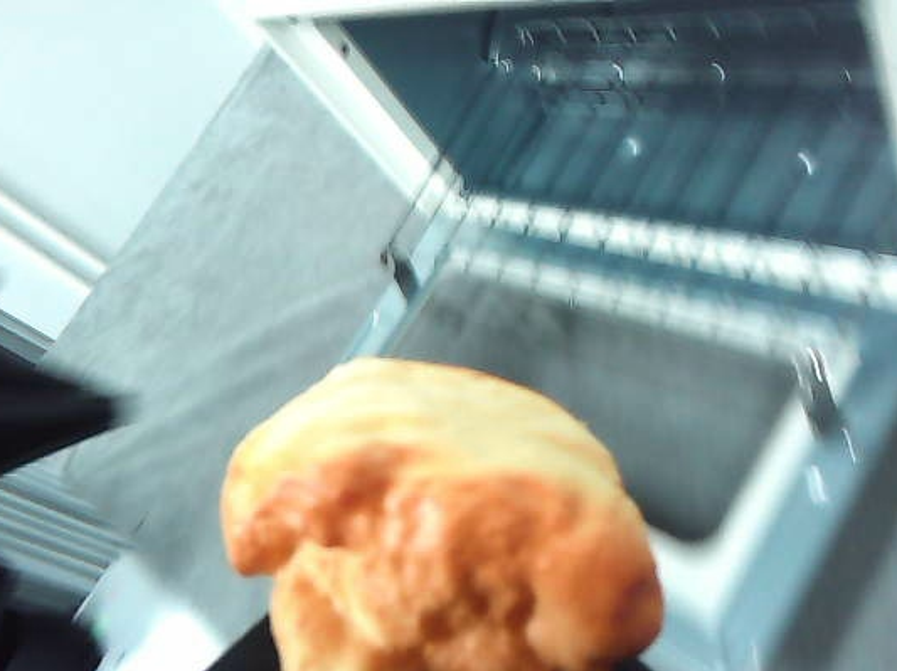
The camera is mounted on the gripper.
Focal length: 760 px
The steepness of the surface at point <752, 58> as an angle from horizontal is 66 degrees.
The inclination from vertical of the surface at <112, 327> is 90 degrees.
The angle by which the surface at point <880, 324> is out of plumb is 3 degrees.
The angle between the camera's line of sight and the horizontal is 43 degrees.
